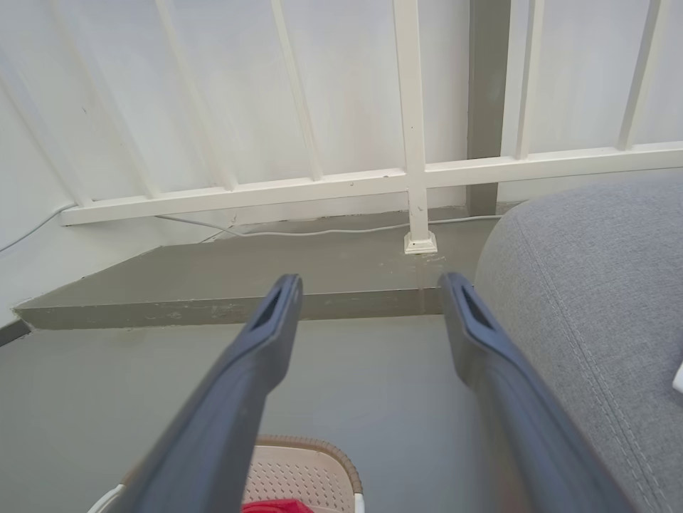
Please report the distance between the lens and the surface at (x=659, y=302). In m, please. 0.222 metres, roughly.
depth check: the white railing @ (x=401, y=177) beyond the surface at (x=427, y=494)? Yes.
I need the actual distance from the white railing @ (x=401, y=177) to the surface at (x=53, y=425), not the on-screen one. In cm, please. Roughly 80.7 centimetres in a straight line.
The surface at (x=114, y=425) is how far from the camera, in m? Somewhere near 0.630 metres.
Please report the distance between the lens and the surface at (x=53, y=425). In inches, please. The depth is 25.7 inches.
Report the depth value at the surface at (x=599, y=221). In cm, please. The surface at (x=599, y=221) sits about 30.6 centimetres away.
